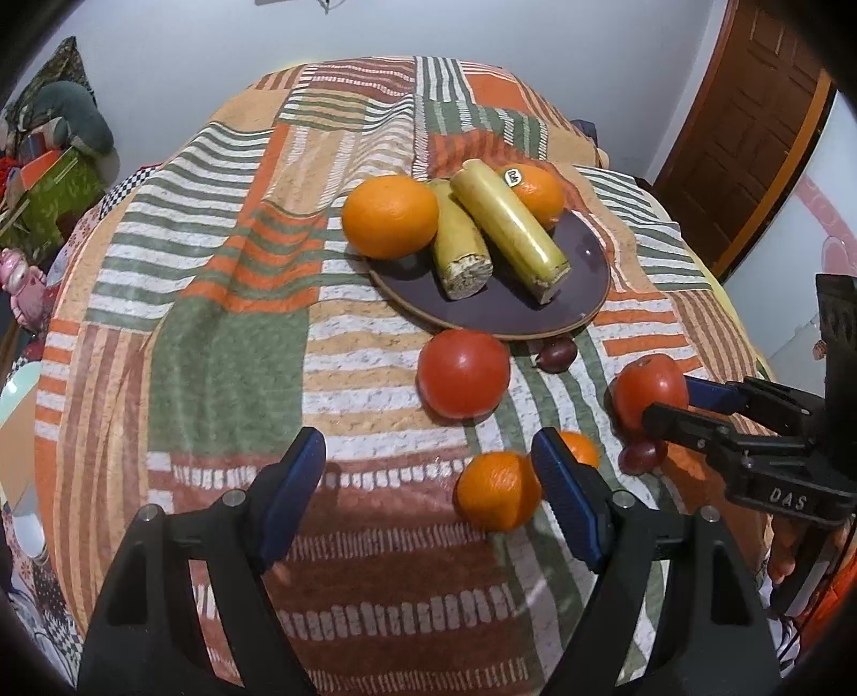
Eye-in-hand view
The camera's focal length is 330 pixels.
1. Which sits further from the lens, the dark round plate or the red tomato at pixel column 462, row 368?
the dark round plate
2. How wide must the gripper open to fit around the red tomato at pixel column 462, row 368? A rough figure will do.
4 cm
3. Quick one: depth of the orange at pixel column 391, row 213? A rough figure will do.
18 cm
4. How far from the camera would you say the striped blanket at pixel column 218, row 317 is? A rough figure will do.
18 cm
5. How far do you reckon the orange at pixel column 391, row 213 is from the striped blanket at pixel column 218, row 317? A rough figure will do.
13 cm
